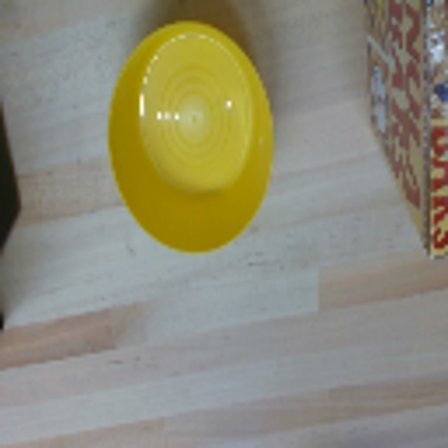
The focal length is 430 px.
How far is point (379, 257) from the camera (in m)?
0.39
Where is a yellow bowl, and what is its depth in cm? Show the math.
Location: (190, 127)
Edge pixels: (110, 136), (271, 136)
Size in the image = 271 - 110 = 161 px
Physical size: about 11.5 cm
Distance from the camera = focal length * physical size / size in the image = 430 * 11.5 / 161 = 30.7 cm
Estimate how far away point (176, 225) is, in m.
0.33
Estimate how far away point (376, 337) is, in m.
0.42
